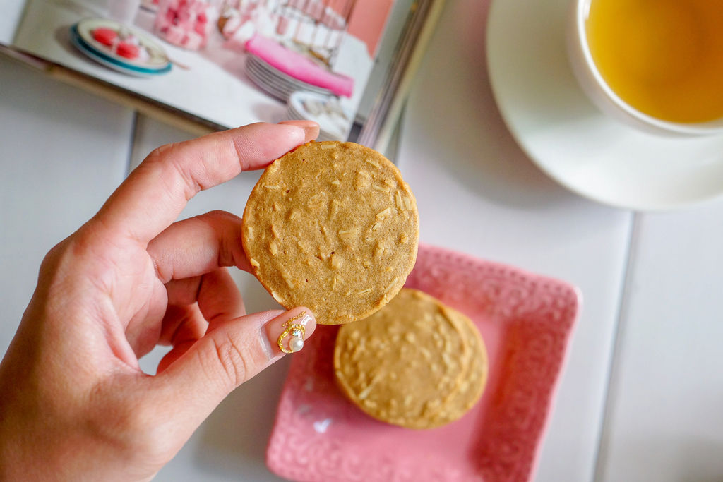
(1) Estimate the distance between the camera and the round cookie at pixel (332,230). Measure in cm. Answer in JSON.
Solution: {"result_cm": 21.9}
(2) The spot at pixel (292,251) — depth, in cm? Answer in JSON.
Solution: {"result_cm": 22.1}
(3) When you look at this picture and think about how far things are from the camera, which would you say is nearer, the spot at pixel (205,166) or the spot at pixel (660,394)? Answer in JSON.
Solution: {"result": "spot at pixel (205,166)"}
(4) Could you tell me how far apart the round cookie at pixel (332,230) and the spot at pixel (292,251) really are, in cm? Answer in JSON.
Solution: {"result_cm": 1.5}
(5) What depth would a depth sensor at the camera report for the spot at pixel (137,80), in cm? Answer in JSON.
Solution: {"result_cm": 26.6}
